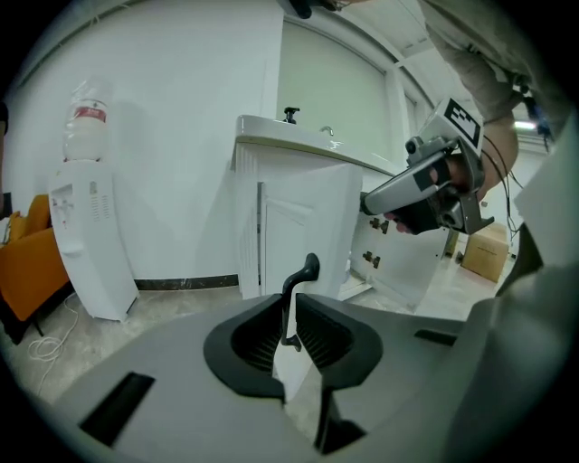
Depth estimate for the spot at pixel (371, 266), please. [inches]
Estimated at 24.3 in.
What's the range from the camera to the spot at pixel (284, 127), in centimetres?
Roughly 25.9 cm from the viewpoint.
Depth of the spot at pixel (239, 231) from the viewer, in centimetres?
About 33.3 cm from the camera.
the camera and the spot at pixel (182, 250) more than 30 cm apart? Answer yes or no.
Yes
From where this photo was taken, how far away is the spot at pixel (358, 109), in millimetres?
That's 1020 mm.
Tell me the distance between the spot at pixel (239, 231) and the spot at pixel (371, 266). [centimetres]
Approximately 63.9 cm.
